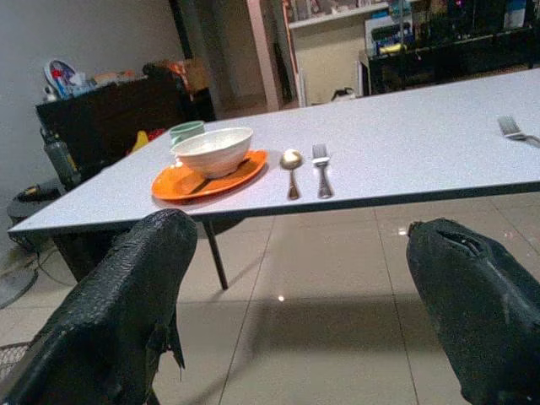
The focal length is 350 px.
Is the gap between the camera and the green cup at (187, 132) smaller than 140 centimeters? -> yes
Is the gap between the camera and point (145, 332) smaller than 3.3 centimeters? -> no
Is the gap between the camera and point (251, 203) smaller than 100 centimeters? -> yes
Is the gap between the camera and the orange plate at (169, 183) smaller than 30 centimeters? -> no
Is the gap between the camera and the fork at (321, 165) smaller than 27 centimeters? -> no
Is the gap between the camera and point (407, 166) smaller than 30 centimeters? -> no
